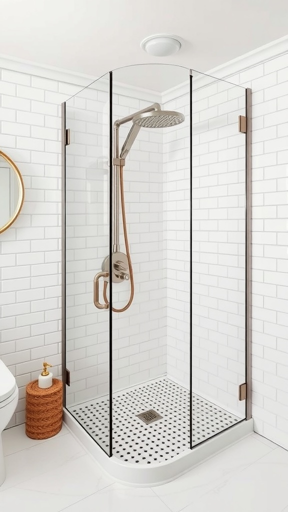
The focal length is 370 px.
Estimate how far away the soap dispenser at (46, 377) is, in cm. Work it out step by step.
Opposite edges: (45, 361), (44, 389)
Actual size ≈ 17.3 cm
Size in the image = √((45 − 44)² + (389 − 361)²) = 28 px
Depth = focal length × actual size / size in the image = 370 × 17.3 / 28 = 228.6 cm
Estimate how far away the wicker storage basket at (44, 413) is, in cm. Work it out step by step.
Opposite edges: (37, 380), (37, 440)
Actual size ≈ 36.7 cm
Size in the image = 440 − 380 = 60 px
Depth = focal length × actual size / size in the image = 370 × 36.7 / 60 = 226.3 cm
